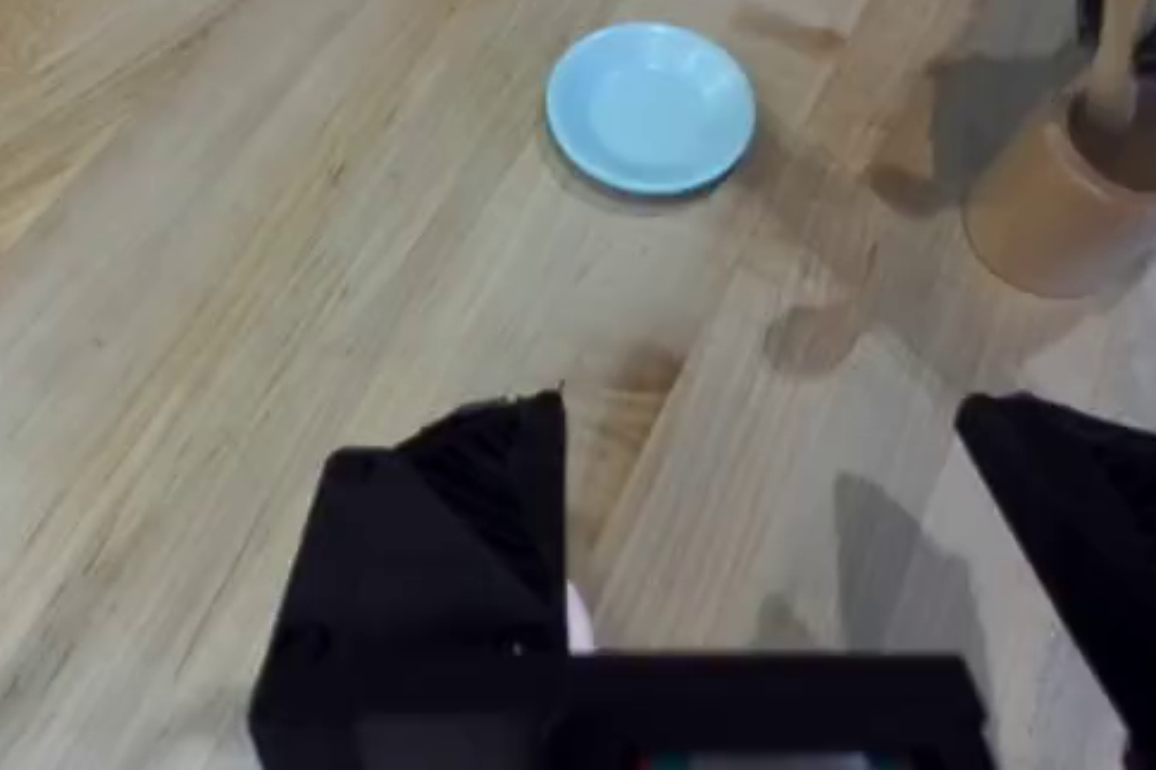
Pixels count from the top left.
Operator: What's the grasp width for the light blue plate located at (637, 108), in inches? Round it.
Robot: 3
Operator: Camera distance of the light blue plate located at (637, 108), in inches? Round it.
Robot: 13
